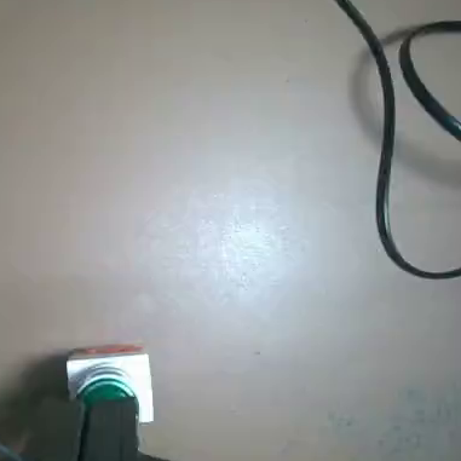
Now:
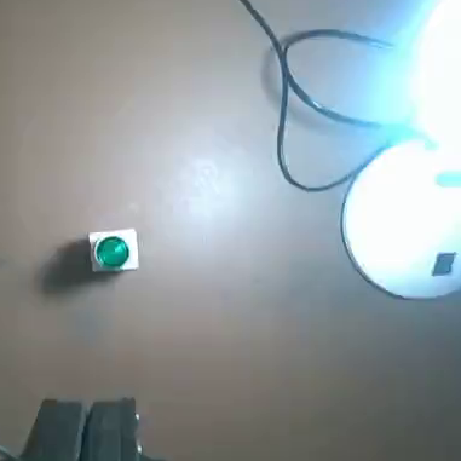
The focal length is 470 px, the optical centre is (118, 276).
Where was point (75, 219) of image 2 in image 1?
[50, 325]
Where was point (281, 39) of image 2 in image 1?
[382, 38]
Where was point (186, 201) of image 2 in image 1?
[231, 293]
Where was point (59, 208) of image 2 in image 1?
[24, 304]
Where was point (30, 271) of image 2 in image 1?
out of view
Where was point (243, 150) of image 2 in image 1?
[323, 212]
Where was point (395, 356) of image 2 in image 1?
out of view
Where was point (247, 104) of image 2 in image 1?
[328, 139]
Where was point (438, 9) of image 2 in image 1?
out of view
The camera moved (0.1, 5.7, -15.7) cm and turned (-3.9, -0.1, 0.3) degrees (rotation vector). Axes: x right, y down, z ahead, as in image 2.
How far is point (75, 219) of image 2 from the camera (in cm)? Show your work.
Same point in image 1: (50, 325)
Lens distortion: small
Without the rotation = (50, 325) rotated by (3.9, 0.1, -0.3) degrees = (51, 293)
Disparity in y = 293 - 219 = 74 px
Pixels from centre = 293 - 276 = 17 px
Depth = (focal length * move down - pixels from centre * move ahead) / disparity = (470 * 5.7 - 17 * (-15.7)) / 74 = (2679 - (-266.9)) / 74 = 2945.9 / 74 = 39.8 cm
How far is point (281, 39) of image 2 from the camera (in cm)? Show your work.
Same point in image 1: (382, 38)
Lens distortion: small
Without the rotation = (382, 38) rotated by (3.9, 0.1, -0.3) degrees = (392, -5)
Disparity in x = 392 - 281 = 111 px
Pixels from centre = 392 - 118 = 274 px
Depth = (focal length * move right - pixels from centre * move ahead) / disparity = (470 * 0.1 - 274 * (-15.7)) / 111 = (47 - (-4301.8)) / 111 = 4348.8 / 111 = 39.2 cm
